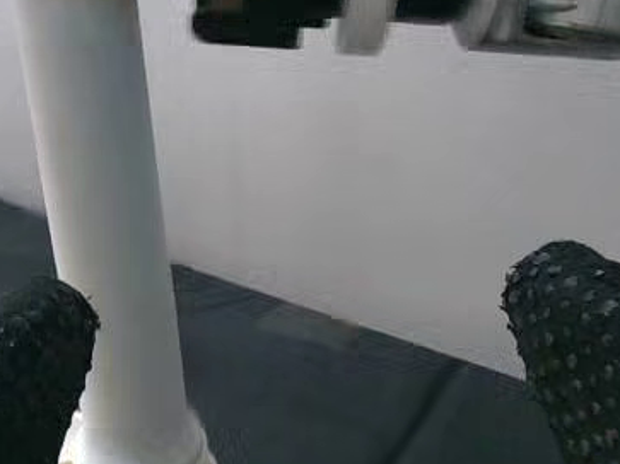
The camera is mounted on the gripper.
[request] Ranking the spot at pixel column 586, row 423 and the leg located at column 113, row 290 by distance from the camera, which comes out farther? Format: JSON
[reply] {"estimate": "leg located at column 113, row 290"}
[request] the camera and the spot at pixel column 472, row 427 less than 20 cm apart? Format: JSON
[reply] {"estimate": false}
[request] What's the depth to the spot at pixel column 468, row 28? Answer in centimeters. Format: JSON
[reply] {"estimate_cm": 18.1}
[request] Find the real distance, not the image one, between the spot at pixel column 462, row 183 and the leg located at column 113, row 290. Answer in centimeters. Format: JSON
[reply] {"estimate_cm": 28.6}
